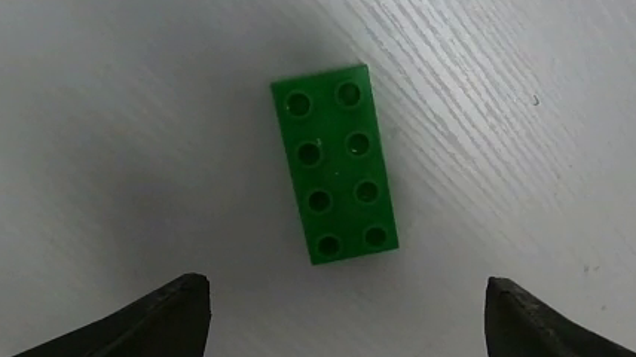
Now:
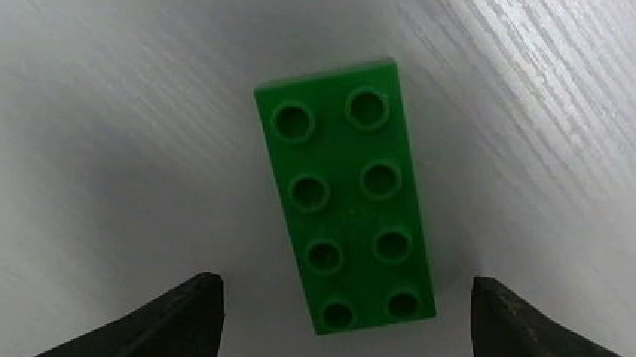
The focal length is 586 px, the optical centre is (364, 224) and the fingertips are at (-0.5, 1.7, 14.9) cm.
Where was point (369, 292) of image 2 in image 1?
[351, 227]
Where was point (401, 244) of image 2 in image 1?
[373, 191]
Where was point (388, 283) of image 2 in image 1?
[365, 220]
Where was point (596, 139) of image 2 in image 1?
[505, 118]
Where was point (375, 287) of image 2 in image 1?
[355, 223]
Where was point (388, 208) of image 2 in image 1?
[364, 165]
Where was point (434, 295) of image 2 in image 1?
[397, 230]
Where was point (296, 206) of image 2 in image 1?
[300, 165]
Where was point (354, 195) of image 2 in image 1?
[340, 156]
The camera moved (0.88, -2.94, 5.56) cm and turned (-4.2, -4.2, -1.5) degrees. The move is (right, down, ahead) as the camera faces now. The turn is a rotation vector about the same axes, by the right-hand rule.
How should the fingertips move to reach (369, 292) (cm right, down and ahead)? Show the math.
Same point in image 1: (351, 227)
Lens distortion: small
Corrected for the turn = (351, 227) rotated by (4.2, 4.2, 1.5) degrees = (395, 184)
Parallax in y = 184 - 292 = -108 px
Pixels from centre = 184 - 224 = -40 px
Depth = (focal length × move down - pixels from centre × move ahead) / parallax = (586 × (-2.94) - (-40) × 5.56) / (-108) = (-1722.84 - (-222.4)) / (-108) = -1500.44 / (-108) = 13.9 cm
Right of the camera = (x - centre x) × depth / focal length = (369 - 364) × 13.9 / 586 = 0.1 cm
Down from the camera = (y - centre y) × depth / focal length = (292 - 224) × 13.9 / 586 = 1.6 cm
From the fingertips = (right, down, depth) - fingertips = (0.1, 1.6, 13.9) - (-0.5, 1.7, 14.9) = (0.6, -0.1, -1.0) cm
Between the fingers? yes
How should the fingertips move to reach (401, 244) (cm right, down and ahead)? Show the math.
Same point in image 1: (373, 191)
Lens distortion: small
Corrected for the turn = (373, 191) rotated by (4.2, 4.2, 1.5) degrees = (418, 148)
Parallax in y = 148 - 244 = -96 px
Pixels from centre = 148 - 224 = -76 px
Depth = (focal length × move down - pixels from centre × move ahead) / parallax = (586 × (-2.94) - (-76) × 5.56) / (-96) = (-1722.84 - (-422.56)) / (-96) = -1300.28 / (-96) = 13.5 cm
Right of the camera = (x - centre x) × depth / focal length = (401 - 364) × 13.5 / 586 = 0.9 cm
Down from the camera = (y - centre y) × depth / focal length = (244 - 224) × 13.5 / 586 = 0.5 cm
From the fingertips = (right, down, depth) - fingertips = (0.9, 0.5, 13.5) - (-0.5, 1.7, 14.9) = (1.4, -1.2, -1.4) cm
Between the fingers? no
